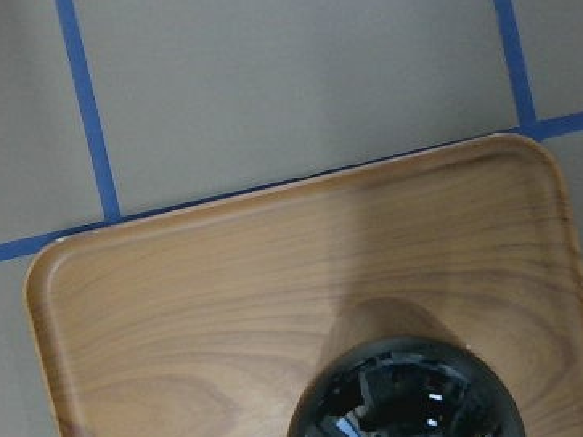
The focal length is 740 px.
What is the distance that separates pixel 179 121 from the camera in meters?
0.441

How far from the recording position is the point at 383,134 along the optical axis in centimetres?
42.1

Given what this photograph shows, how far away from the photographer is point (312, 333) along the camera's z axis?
0.421m

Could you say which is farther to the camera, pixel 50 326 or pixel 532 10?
pixel 50 326

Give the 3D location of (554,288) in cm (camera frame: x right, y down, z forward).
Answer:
(14.6, 3.8, 39.9)

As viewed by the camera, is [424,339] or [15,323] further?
[15,323]

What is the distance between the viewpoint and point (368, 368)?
206 millimetres

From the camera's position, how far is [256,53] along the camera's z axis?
435 millimetres

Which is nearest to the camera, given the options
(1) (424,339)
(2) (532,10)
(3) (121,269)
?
(1) (424,339)

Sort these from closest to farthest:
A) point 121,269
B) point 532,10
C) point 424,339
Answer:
point 424,339 → point 532,10 → point 121,269

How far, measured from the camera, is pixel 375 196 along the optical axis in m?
0.418

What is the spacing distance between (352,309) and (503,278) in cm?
8.6

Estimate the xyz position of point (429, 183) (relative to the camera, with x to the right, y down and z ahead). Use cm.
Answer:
(7.7, -1.9, 41.3)

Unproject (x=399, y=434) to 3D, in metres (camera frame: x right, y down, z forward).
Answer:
(0.028, 0.057, 0.192)

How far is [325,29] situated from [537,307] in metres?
0.197

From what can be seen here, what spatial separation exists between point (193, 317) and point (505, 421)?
25.6 cm

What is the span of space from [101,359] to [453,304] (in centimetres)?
20.6

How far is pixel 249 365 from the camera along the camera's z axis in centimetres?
42.7

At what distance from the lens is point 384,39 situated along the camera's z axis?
16.66 inches

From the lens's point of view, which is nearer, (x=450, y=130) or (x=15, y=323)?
(x=450, y=130)

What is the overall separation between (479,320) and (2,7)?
32.8cm

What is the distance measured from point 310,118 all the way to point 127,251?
0.130 metres

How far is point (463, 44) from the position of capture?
41.6 centimetres
